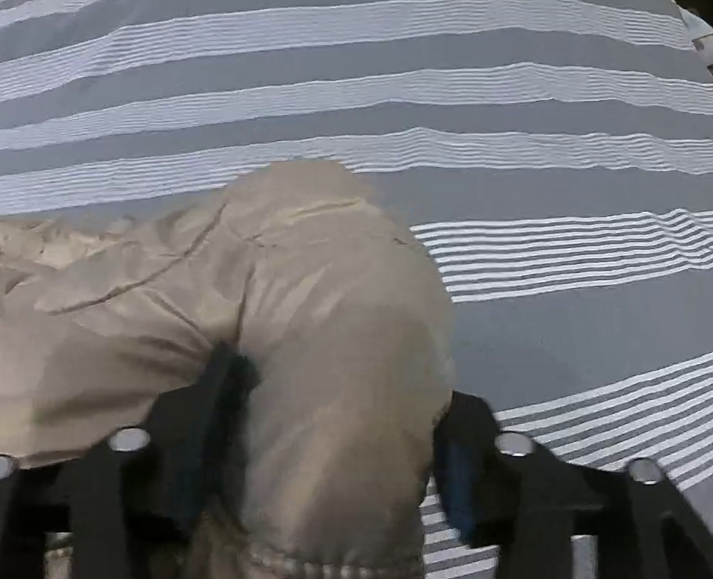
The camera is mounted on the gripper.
> Please tell me the depth of the striped cover at (617, 289) as seen from the camera. (Unit: centimetres)
32.3
> Please tell me the depth of point (447, 137) as seen from the camera. (Unit: centimetres)
50.2
> Please tell me the depth of point (140, 484) as seen from the camera. (Unit: centimetres)
6.9
> Please tell me the depth of point (537, 478) as seen from the camera. (Unit: centimetres)
7.2
> Please tell me the depth of point (294, 539) as seen from the camera. (Unit: centimetres)
7.7
